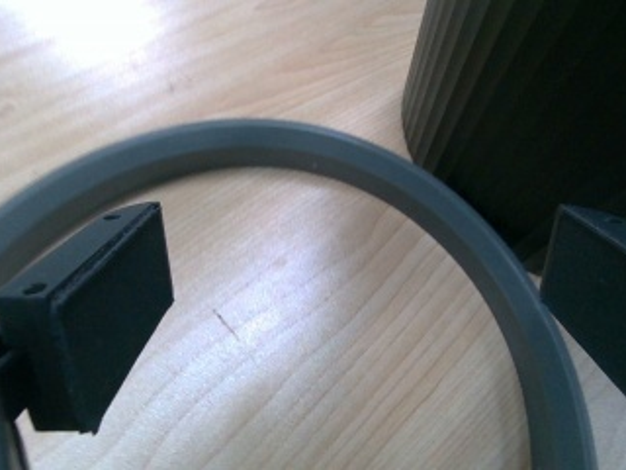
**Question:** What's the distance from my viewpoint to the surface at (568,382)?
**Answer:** 16.1cm.

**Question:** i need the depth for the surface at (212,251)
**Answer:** 19.7cm.

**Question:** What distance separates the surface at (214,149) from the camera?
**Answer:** 20.9cm.

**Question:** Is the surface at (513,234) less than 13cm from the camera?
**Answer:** No.

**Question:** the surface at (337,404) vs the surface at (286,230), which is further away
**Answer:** The surface at (286,230).

